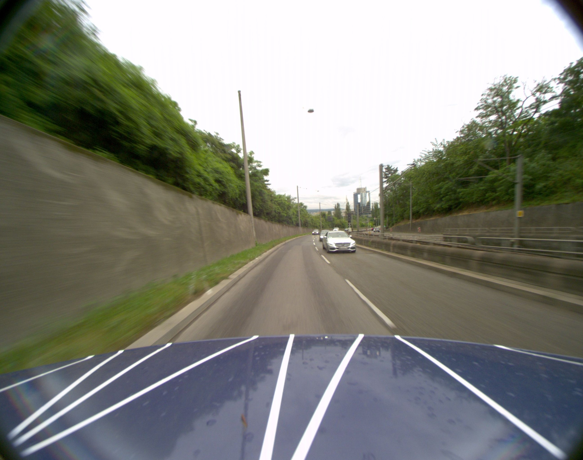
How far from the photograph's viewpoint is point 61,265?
9.89ft

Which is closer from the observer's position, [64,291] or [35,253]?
[35,253]

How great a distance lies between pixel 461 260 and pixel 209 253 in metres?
8.67

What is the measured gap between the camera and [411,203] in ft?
160

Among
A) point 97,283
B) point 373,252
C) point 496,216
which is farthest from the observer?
point 496,216

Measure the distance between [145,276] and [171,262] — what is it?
1.00 m

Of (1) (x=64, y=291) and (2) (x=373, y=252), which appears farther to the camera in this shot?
(2) (x=373, y=252)

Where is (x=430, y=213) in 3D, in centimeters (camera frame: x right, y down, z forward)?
(2877, -385, 4265)

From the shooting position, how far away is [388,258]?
10.5 metres

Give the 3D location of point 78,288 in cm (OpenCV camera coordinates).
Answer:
(-334, 88, 319)

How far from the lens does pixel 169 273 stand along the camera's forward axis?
214 inches

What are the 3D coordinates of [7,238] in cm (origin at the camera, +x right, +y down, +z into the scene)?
(-347, 7, 249)

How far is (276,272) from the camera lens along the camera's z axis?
8014 millimetres

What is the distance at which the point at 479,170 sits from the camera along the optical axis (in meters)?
30.7

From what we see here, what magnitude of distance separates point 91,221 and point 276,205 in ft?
95.3

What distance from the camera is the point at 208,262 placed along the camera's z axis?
25.5 feet

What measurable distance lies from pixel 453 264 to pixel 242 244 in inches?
399

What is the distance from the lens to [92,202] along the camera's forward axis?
11.9 feet

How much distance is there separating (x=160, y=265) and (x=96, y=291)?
1.65 m

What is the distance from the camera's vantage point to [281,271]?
8.36 meters

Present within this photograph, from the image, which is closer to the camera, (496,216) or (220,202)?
(220,202)

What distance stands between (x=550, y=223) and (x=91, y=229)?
102ft

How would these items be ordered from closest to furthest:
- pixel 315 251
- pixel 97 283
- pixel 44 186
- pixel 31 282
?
1. pixel 31 282
2. pixel 44 186
3. pixel 97 283
4. pixel 315 251
